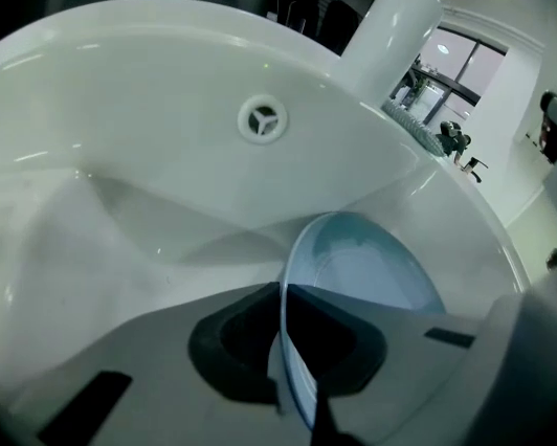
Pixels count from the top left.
In camera coordinates, the point at 339,89 has a depth of 10 centimetres.
The point at 286,243 is at a depth of 16 centimetres.
The distance between the lens and the point at 327,312 is 7 centimetres.
A string stretched from the point at 327,312 to the point at 241,252 would measure 10 centimetres.
From the lens, the point at 247,222 is about 13 centimetres away.
Of the two, the point at 279,250 and the point at 279,209, the farther is the point at 279,250.
